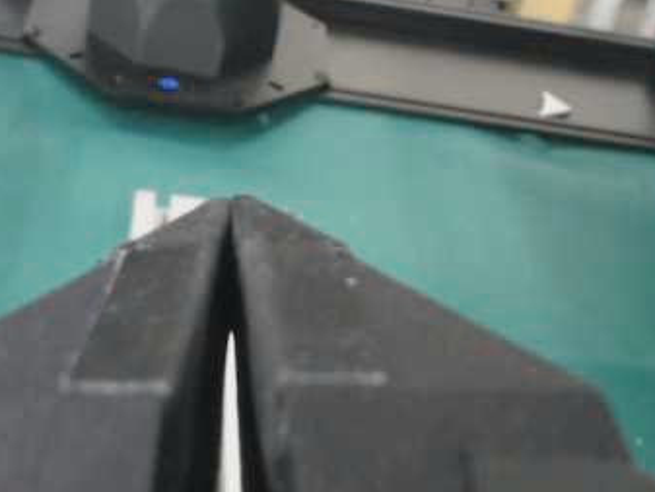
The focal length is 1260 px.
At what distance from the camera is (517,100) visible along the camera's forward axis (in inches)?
36.22

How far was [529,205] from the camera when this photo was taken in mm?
792

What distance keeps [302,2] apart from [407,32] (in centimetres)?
8.5

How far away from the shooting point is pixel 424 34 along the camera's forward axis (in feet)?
3.232

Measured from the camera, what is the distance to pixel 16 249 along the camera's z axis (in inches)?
24.95

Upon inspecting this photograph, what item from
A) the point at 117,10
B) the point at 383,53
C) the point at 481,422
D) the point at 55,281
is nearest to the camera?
the point at 481,422

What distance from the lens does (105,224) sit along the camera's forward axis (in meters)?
0.670

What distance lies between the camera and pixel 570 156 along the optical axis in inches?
33.77

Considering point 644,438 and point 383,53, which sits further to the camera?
point 383,53

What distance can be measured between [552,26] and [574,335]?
0.394 metres

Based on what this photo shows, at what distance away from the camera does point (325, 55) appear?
2.859 ft

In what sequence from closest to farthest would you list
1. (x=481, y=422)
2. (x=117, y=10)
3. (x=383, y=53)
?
1. (x=481, y=422)
2. (x=117, y=10)
3. (x=383, y=53)

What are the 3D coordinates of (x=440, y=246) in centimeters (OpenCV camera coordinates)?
(6.4, 0.0, 73.1)

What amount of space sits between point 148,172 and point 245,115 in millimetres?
97

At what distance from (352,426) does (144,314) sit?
0.089 feet

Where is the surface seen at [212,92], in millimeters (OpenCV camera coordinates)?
(-71, -96, 780)

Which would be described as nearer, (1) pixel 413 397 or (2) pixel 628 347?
(1) pixel 413 397

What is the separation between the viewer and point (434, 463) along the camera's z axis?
3.11 inches

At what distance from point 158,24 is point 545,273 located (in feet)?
0.887

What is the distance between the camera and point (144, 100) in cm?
76.2

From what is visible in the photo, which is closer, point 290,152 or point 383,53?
point 290,152

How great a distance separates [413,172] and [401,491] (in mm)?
720

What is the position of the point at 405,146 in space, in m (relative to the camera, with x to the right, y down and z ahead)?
(0.050, -0.064, 0.819)
